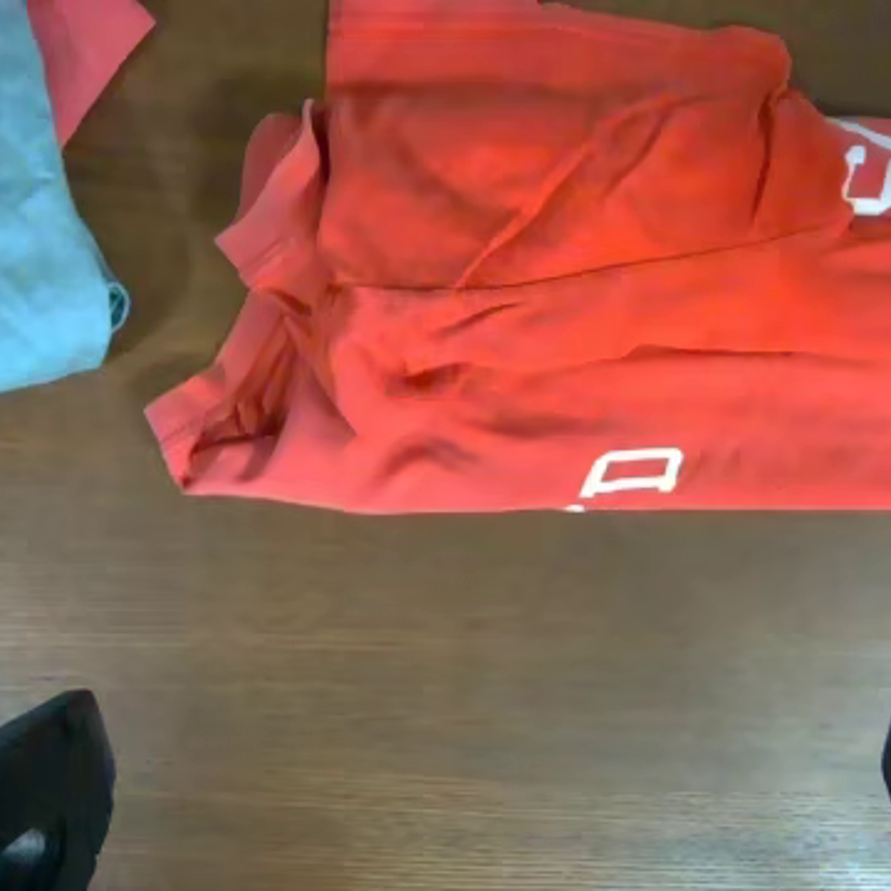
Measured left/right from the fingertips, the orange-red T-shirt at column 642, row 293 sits 5.3 centimetres to the right.
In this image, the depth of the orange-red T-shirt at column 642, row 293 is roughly 30.9 centimetres.
